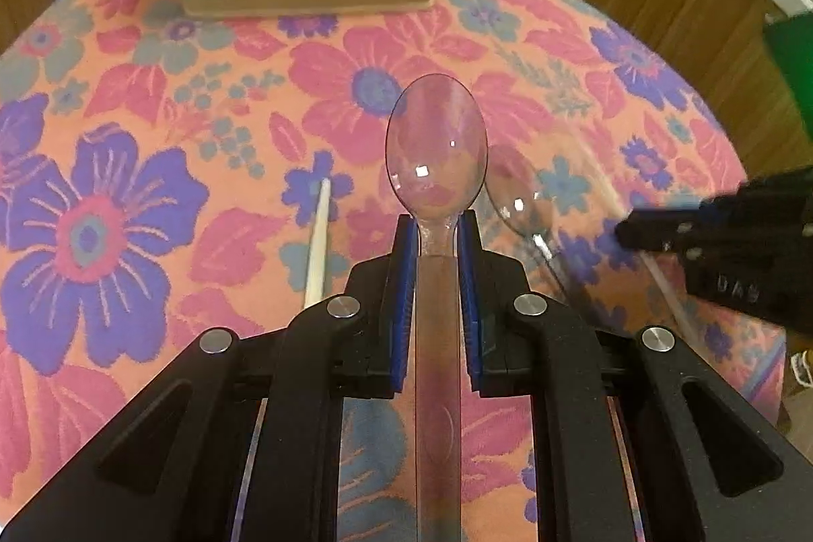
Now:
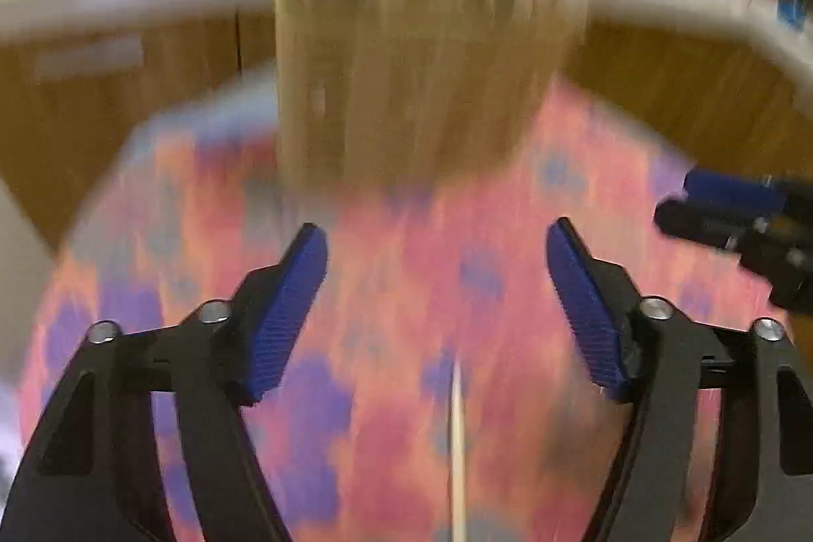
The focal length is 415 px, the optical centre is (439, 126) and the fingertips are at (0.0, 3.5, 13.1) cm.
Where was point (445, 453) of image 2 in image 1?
[301, 270]
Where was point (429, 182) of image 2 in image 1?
[332, 8]
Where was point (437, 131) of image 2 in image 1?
out of view
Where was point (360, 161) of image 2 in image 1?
out of view
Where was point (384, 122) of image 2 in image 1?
out of view
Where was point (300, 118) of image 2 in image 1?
out of view
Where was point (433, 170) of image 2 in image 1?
out of view
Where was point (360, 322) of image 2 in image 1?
[227, 127]
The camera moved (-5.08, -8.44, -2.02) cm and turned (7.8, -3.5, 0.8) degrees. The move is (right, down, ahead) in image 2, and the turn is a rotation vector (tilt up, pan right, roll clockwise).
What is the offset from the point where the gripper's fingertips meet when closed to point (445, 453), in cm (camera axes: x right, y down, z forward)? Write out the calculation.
In image 1: (301, 270)
Lens distortion: too large to triangulate
Depth ≈ 16.7 cm
Right of the camera ≈ 0.3 cm
Down from the camera ≈ 17.1 cm
Offset = (right, down, depth) - fingertips = (0.3, 17.1, 16.7) - (0.0, 3.5, 13.1) = (0.3, 13.6, 3.6) cm
If I closed now, would that point be between the fingertips? no
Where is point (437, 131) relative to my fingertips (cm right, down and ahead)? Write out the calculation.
In image 1: out of view, so can't triangulate
Depth ≈ 26.8 cm
Right of the camera = (x - centre x) · depth / focal length = (437 - 439) · 26.8 / 415 = -0.1 cm
Down from the camera = (y - centre y) · depth / focal length = (131 - 126) · 26.8 / 415 = 0.3 cm
Offset = (right, down, depth) - fingertips = (-0.1, 0.3, 26.8) - (0.0, 3.5, 13.1) = (-0.1, -3.2, 13.7) cm
If I closed now, would that point be between the fingertips? no
